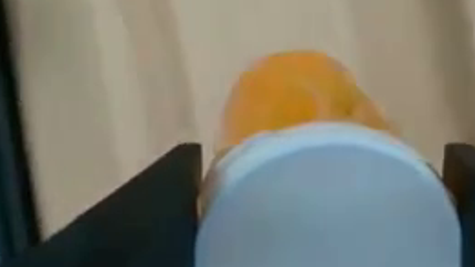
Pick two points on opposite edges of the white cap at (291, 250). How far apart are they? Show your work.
True size ≈ 4.2 cm
Edge pixels: (196, 250), (461, 250)
Size in pixels = 461 - 196 = 265 px
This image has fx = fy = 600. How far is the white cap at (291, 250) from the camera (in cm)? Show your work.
Depth = focal length · true size / size in pixels = 600 · 4.2 / 265 = 9.5 cm
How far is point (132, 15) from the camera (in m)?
0.330
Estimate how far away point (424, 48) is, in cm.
31.6
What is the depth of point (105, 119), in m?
0.329
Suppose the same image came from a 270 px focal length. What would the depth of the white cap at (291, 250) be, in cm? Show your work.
Depth = focal length · true size / size in pixels = 270 · 4.2 / 265 = 4.3 cm
